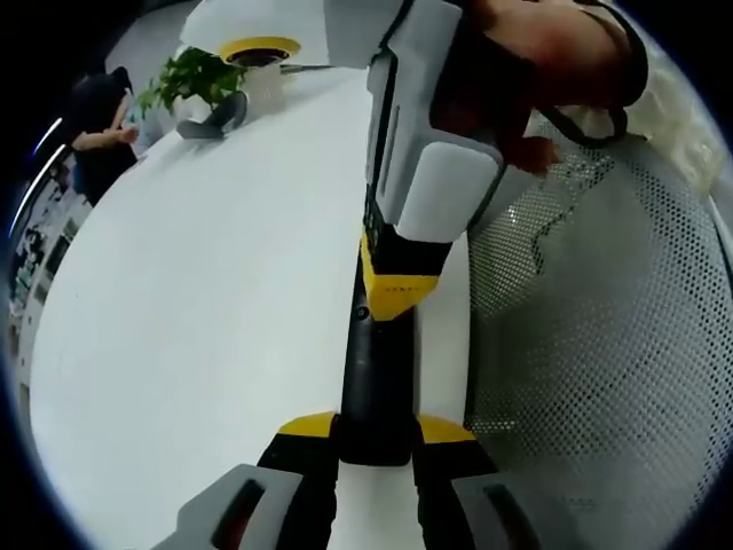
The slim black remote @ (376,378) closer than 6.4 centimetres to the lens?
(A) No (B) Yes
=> A
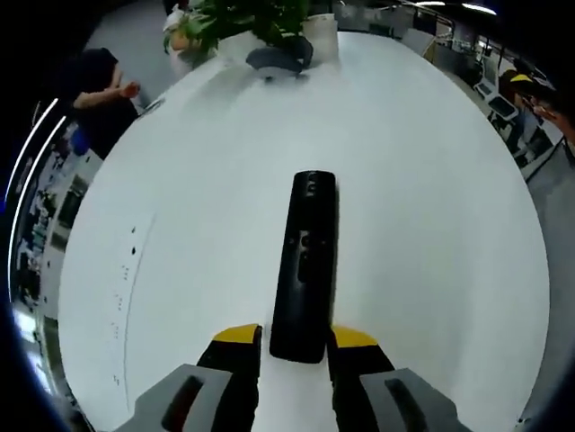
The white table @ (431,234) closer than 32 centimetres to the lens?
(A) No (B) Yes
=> B
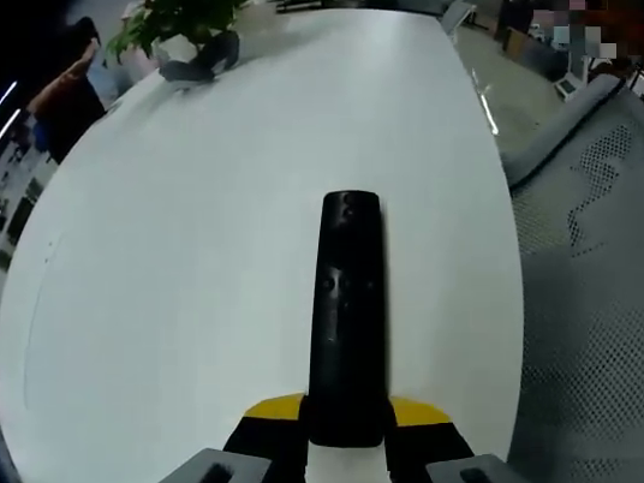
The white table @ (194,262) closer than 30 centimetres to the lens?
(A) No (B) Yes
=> B
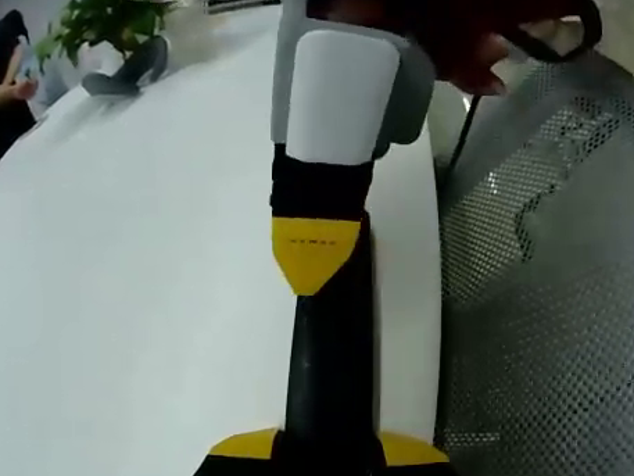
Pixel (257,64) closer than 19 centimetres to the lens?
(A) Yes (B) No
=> B
